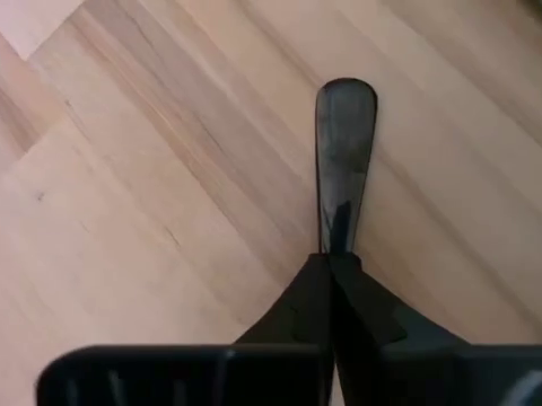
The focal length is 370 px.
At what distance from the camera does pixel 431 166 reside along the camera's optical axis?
0.329 ft

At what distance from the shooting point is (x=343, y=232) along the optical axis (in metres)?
0.099

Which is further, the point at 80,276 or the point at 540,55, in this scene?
the point at 80,276

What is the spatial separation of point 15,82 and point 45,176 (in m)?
0.034

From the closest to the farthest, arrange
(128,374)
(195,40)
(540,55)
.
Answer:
1. (128,374)
2. (540,55)
3. (195,40)

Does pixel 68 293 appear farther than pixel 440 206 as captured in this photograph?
Yes

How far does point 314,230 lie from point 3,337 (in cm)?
11.1

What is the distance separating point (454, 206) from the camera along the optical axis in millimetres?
99

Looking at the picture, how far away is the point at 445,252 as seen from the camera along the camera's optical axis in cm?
10.0

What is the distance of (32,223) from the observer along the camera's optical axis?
0.128 m

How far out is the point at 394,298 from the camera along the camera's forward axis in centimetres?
7.5

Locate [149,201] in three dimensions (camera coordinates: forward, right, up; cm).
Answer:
(11.9, -3.8, 0.1)

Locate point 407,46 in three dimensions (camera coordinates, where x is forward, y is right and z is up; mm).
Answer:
(104, 40, 46)

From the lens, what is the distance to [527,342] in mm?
96

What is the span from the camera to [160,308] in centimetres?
11.8

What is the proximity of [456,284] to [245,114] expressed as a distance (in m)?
0.080

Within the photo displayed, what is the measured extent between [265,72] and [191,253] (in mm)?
60
